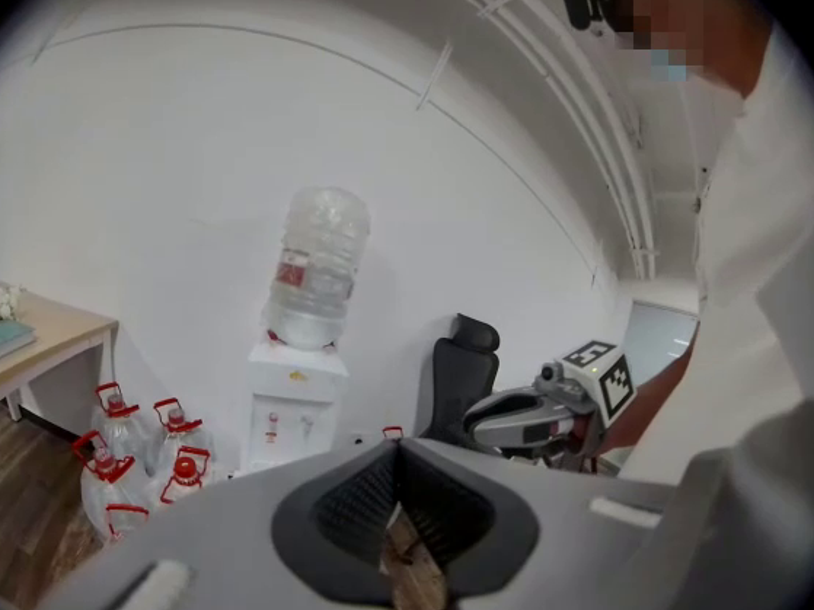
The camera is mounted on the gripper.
1. Ignore everything else; how wide is the bottle near 329,222?
Approx. 8.8 inches.
2. distance camera the bottle near 329,222
Approx. 22.1 inches.
